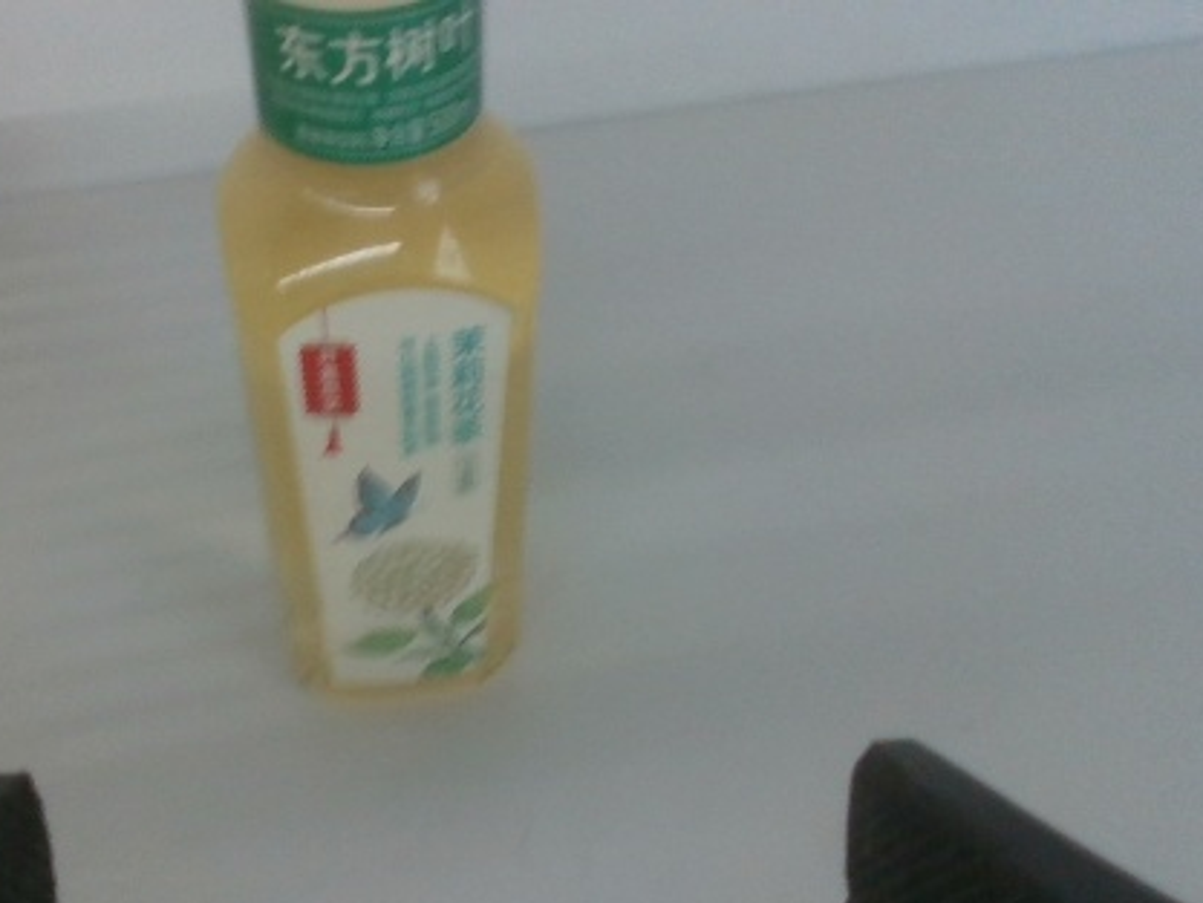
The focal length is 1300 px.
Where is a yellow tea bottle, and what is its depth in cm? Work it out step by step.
Location: (376, 188)
Edges: (240, 346), (529, 346)
Size in pixels = 529 − 240 = 289 px
Actual size ≈ 5.5 cm
Distance = focal length × actual size / size in pixels = 1300 × 5.5 / 289 = 24.7 cm
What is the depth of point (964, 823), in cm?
9.9
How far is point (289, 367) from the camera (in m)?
0.247
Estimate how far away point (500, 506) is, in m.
0.286
